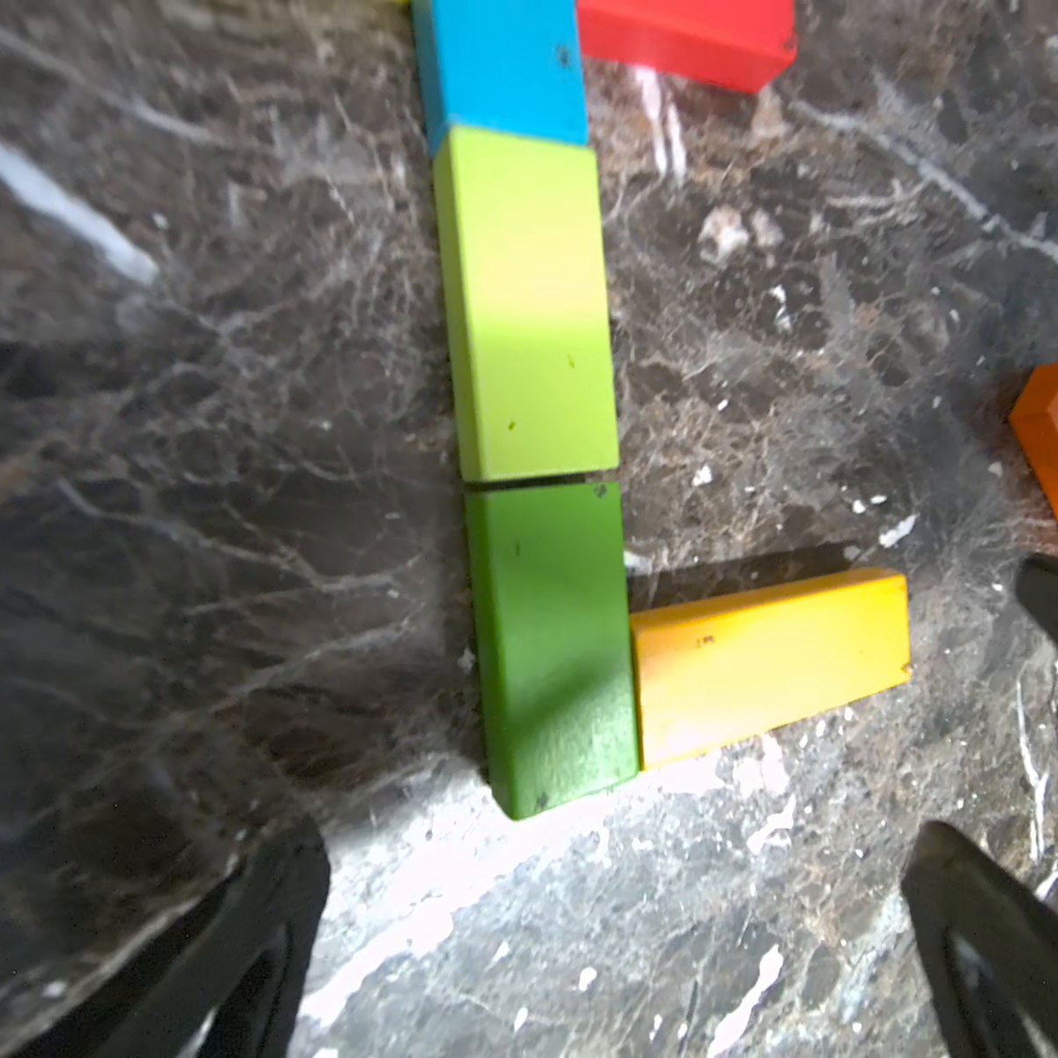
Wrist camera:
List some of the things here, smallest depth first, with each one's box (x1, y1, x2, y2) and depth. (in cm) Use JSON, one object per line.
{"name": "blue block", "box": [414, 0, 588, 156], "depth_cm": 11.0}
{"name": "lime green block", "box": [435, 126, 619, 481], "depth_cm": 11.3}
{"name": "lime green block", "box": [466, 484, 639, 819], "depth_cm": 11.8}
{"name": "yellow block", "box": [631, 570, 912, 769], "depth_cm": 13.7}

